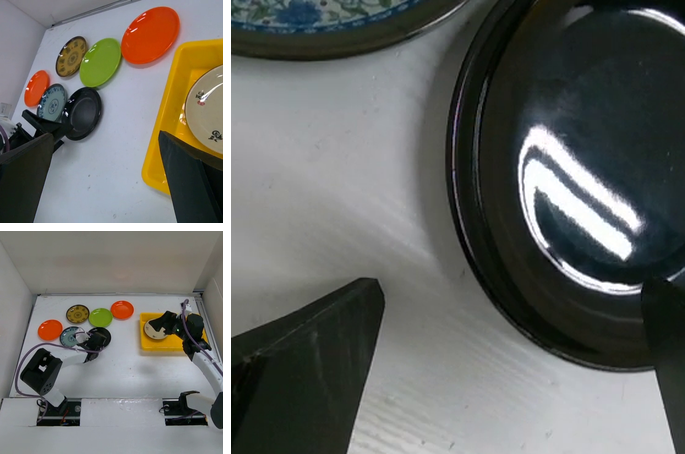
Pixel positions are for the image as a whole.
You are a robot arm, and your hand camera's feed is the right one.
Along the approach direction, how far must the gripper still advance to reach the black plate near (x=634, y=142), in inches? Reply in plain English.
To be level with the black plate near (x=634, y=142), the gripper must still advance 2.2 inches.
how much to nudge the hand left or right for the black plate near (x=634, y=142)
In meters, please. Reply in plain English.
I need to move sideways to line up with the black plate near (x=634, y=142), and the move is 0.045 meters to the right.
